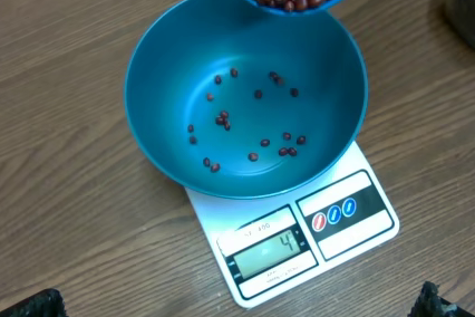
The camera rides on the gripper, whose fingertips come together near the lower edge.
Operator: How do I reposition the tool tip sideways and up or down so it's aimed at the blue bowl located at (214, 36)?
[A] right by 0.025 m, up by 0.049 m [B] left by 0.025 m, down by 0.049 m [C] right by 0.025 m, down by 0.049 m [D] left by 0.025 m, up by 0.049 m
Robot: D
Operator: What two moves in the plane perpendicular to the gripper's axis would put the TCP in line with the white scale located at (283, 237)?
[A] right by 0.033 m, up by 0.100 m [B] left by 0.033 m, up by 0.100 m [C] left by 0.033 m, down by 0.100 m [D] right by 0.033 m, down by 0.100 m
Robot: D
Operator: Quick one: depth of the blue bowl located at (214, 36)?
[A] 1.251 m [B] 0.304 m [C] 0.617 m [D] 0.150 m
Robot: B
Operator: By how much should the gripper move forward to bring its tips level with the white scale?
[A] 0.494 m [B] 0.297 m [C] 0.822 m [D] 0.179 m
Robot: D
